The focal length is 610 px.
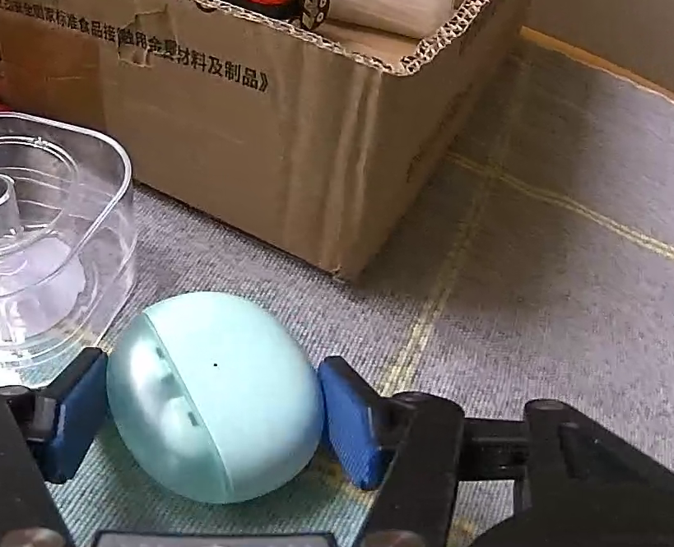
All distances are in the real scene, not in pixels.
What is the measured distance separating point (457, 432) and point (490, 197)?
0.546ft

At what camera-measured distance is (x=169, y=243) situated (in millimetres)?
196

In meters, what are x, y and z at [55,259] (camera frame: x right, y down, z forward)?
(-0.065, -0.003, 0.133)

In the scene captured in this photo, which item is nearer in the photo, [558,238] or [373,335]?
[373,335]

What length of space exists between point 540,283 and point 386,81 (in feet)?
0.352

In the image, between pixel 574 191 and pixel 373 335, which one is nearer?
pixel 373 335

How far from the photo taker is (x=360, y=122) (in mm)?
150

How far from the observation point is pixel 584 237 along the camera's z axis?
23.5 cm

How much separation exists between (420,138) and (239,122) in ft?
0.179

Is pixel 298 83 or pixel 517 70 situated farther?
pixel 517 70

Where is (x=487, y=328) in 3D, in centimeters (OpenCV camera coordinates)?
(4.9, 1.8, 19.5)

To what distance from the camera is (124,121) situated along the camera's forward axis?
7.35 inches

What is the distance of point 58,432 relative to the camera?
92 millimetres

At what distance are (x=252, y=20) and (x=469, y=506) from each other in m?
0.136

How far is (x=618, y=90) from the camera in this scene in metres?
0.334

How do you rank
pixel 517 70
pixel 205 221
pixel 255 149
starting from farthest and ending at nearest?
pixel 517 70 > pixel 205 221 > pixel 255 149

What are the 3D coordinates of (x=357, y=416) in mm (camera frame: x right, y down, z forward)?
(4, 26, 109)

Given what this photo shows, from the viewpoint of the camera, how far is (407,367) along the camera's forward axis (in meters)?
0.179

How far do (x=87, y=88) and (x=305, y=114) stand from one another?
0.082m

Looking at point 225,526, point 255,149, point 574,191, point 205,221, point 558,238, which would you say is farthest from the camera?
point 574,191

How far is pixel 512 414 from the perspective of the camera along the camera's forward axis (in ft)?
0.566

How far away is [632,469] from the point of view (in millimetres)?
78

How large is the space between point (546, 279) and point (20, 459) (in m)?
0.187
